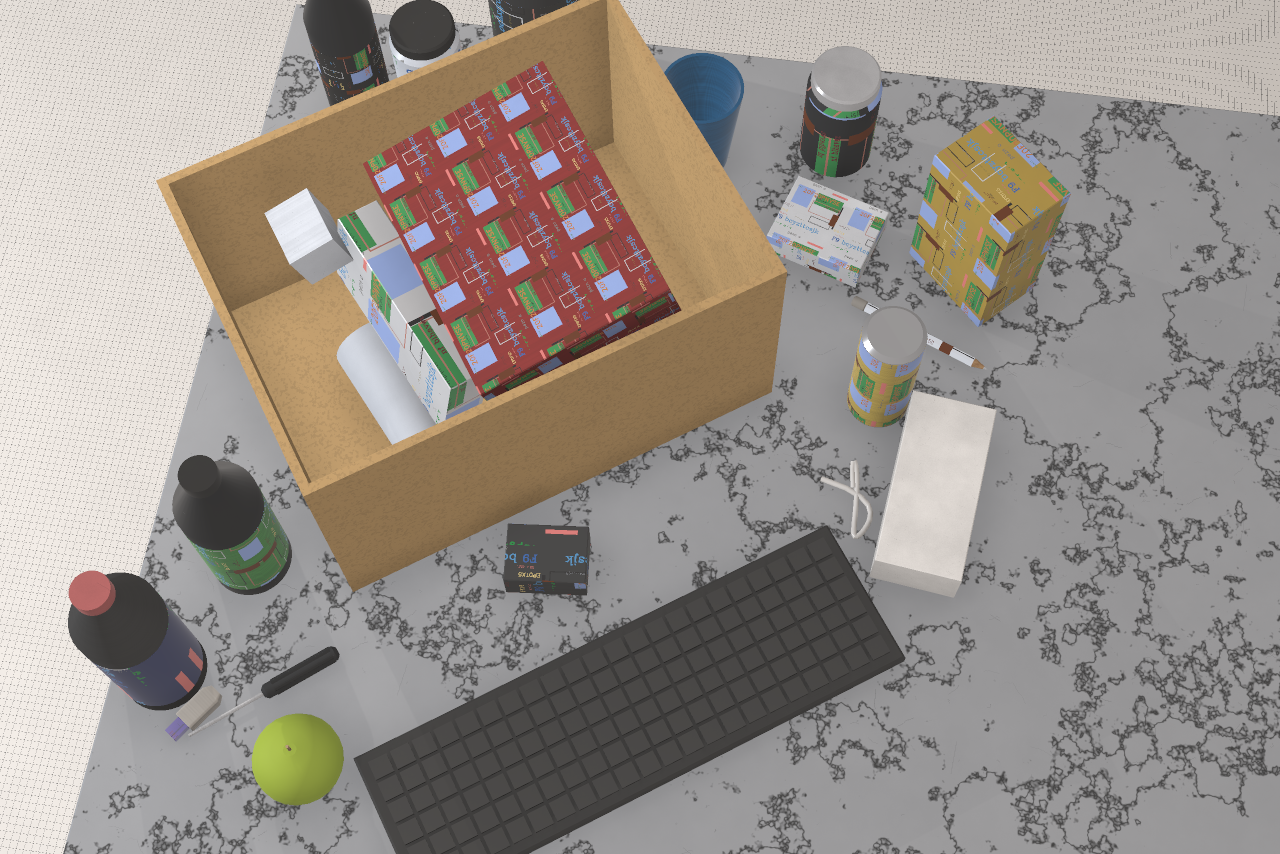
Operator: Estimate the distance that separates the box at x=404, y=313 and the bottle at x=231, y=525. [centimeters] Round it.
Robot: about 21 cm
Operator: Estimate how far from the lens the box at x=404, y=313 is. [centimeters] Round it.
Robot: about 139 cm
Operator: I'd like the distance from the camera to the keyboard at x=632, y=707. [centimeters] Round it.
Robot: about 142 cm
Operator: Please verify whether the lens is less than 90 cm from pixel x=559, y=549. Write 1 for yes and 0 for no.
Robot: 0
